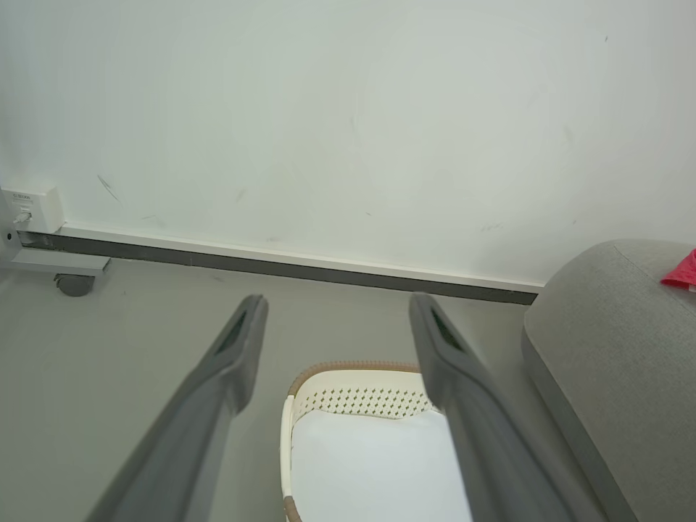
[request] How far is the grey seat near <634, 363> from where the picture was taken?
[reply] About 48.7 cm.
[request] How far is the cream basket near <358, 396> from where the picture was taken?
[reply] About 52.3 cm.
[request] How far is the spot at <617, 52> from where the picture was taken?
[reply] About 64.8 cm.
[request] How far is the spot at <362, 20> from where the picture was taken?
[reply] About 58.7 cm.
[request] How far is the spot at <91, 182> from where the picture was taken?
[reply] About 69.1 cm.
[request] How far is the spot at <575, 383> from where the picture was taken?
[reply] About 57.4 cm.
